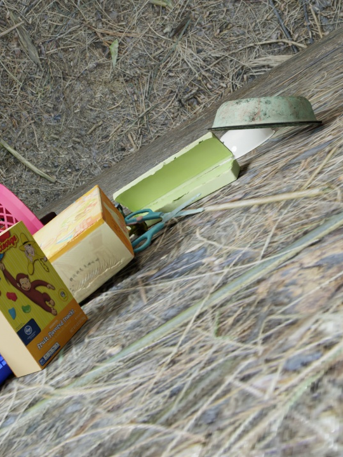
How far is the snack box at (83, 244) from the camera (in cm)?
76.4
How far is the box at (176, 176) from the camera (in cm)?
88.5
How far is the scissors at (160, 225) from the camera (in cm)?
79.2
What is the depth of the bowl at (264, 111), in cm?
83.0
